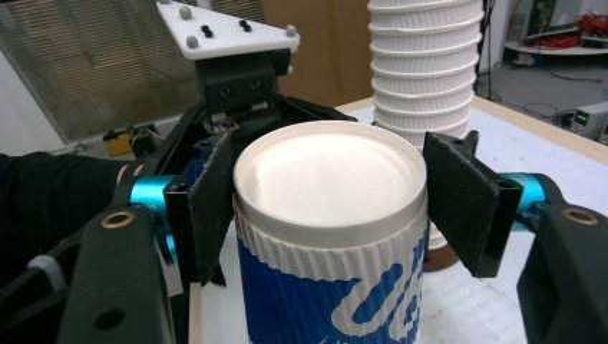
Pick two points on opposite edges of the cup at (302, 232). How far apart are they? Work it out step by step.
Physical span ≈ 5.4 cm
Edges: (237, 232), (423, 232)
Span in pixels = 423 - 237 = 186 px
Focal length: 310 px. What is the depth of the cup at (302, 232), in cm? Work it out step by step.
Depth = focal length × physical span / span in pixels = 310 × 5.4 / 186 = 9.0 cm
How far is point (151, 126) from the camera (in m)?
2.158
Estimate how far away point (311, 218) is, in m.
0.082
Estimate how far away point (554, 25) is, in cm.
247.9
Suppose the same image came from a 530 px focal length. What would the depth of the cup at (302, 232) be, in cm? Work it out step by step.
Depth = focal length × physical span / span in pixels = 530 × 5.4 / 186 = 15.4 cm
